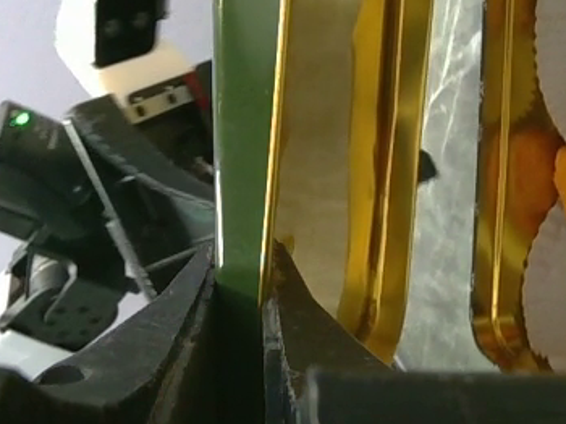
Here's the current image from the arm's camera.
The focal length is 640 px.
### If I'm looking through this camera, how far away is the spot at pixel (x=96, y=308)?
A. 22.8 inches
B. 15.6 inches
C. 10.7 inches
D. 7.3 inches
B. 15.6 inches

### If I'm looking through this camera, how far away is the spot at pixel (x=314, y=78)?
A. 3.1 inches
B. 6.5 inches
B. 6.5 inches

### If I'm looking through this camera, how far away is the spot at pixel (x=451, y=49)?
A. 21.1 inches
B. 15.0 inches
B. 15.0 inches

### If I'm looking through this camera, how far away is the spot at pixel (x=481, y=201)?
A. 10.4 inches
B. 5.4 inches
C. 2.9 inches
A. 10.4 inches

### If I'm looking through this camera, how far away is the spot at pixel (x=172, y=269)?
A. 21.0 inches
B. 10.9 inches
B. 10.9 inches

